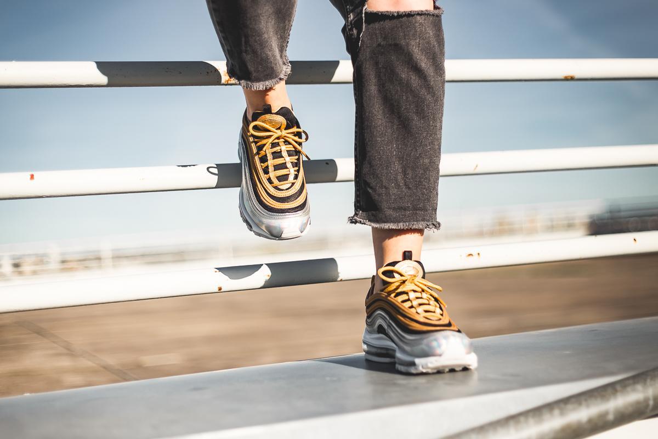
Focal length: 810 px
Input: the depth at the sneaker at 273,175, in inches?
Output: approx. 54 in
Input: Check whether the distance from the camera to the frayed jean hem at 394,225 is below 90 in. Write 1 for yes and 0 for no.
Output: 1
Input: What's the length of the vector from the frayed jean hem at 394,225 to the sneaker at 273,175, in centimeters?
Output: approx. 23 cm
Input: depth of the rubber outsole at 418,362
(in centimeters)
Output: approx. 116 cm
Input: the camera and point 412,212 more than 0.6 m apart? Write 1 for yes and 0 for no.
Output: 1
